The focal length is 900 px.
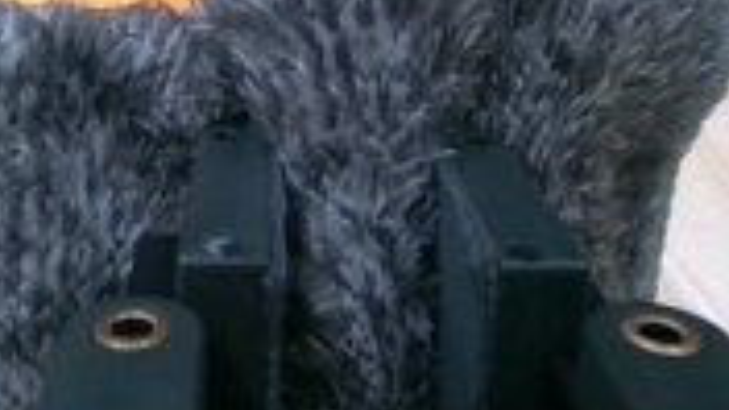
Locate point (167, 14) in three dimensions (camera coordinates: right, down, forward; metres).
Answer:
(-0.020, -0.019, 0.089)

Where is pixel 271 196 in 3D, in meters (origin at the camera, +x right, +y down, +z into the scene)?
(-0.009, -0.001, 0.081)

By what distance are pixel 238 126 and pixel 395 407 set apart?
0.032 metres

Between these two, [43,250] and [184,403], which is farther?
[43,250]

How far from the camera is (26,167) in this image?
86 millimetres

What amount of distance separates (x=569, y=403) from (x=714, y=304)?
17.0cm

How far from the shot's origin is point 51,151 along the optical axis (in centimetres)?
8.6

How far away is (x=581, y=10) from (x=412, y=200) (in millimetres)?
27

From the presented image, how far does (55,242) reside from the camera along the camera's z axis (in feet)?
0.289

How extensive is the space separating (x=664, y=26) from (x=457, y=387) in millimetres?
44

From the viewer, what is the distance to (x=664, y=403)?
6.5cm

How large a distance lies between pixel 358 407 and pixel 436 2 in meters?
0.040

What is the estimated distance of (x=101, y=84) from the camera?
0.086m

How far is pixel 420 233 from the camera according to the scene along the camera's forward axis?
89mm

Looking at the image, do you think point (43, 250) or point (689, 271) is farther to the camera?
point (689, 271)

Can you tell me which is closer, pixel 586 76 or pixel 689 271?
pixel 586 76

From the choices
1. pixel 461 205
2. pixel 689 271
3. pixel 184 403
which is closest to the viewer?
pixel 184 403

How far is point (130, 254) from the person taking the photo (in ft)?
0.295

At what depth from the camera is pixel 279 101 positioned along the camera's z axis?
8.7 centimetres

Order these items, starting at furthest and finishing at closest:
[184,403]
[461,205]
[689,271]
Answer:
1. [689,271]
2. [461,205]
3. [184,403]

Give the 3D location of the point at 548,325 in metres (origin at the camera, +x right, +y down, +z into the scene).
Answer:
(0.014, 0.009, 0.076)

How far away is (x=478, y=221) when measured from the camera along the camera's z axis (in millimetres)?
80

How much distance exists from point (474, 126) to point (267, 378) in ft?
0.115
